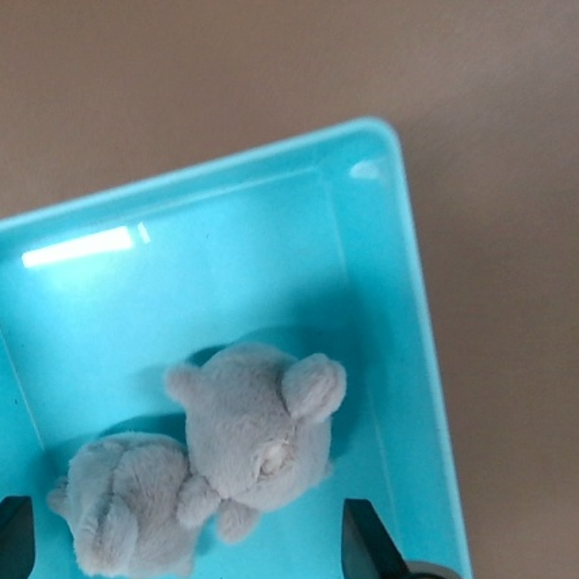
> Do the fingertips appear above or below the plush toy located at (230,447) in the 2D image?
Below
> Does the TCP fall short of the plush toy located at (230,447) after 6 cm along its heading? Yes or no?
Yes
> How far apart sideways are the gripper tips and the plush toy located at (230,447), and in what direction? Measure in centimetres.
1.5 cm right
